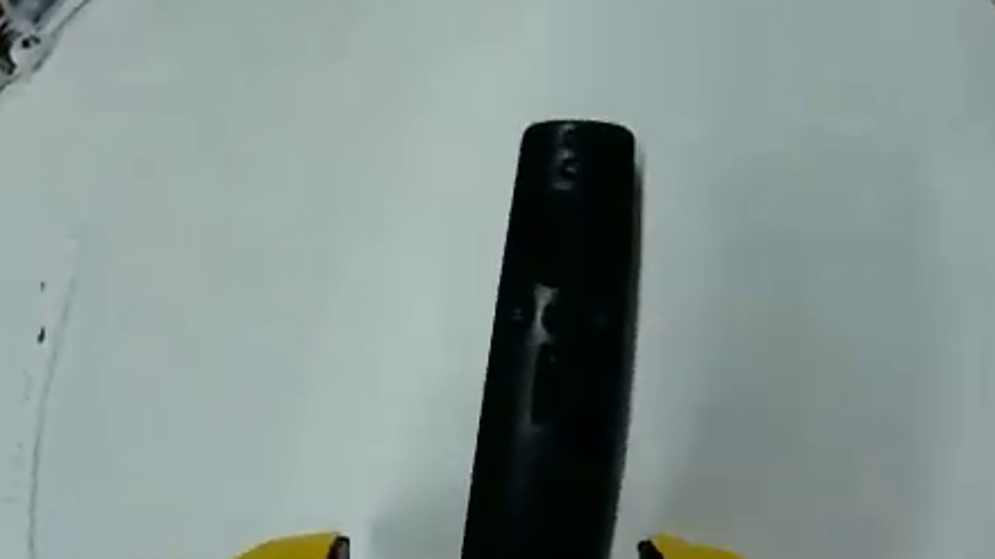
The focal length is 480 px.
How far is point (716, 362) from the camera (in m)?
0.137
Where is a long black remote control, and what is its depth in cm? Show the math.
Pixel: (553, 376)
Edges: (490, 363), (631, 384)
Size in pixels = sqrt((631 - 490)^2 + (384 - 363)^2) = 143 px
Physical size ≈ 4.1 cm
Depth = focal length * physical size / size in pixels = 480 * 4.1 / 143 = 13.8 cm
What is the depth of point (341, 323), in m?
0.157
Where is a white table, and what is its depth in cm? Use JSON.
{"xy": [273, 171], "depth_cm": 18.1}
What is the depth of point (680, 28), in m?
0.178
